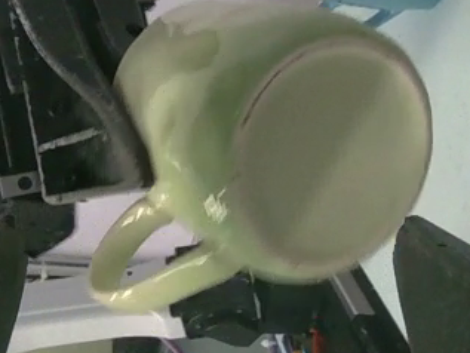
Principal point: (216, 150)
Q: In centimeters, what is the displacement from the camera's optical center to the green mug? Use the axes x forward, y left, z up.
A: (16.8, -1.5, 1.5)
